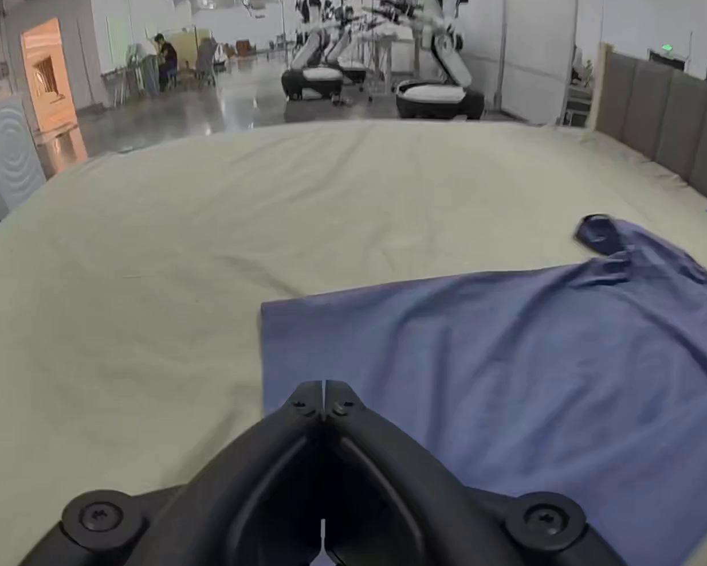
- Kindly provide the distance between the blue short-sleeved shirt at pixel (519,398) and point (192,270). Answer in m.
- The distance is about 0.356 meters.
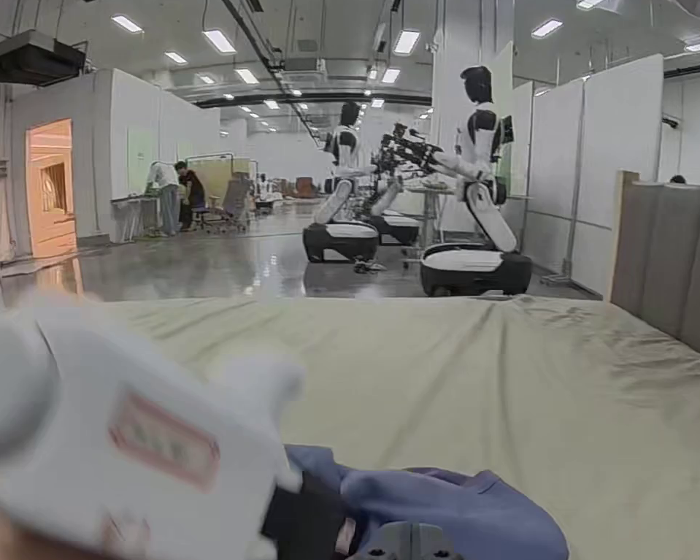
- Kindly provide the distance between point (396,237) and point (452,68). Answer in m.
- The distance is about 2.912 meters.
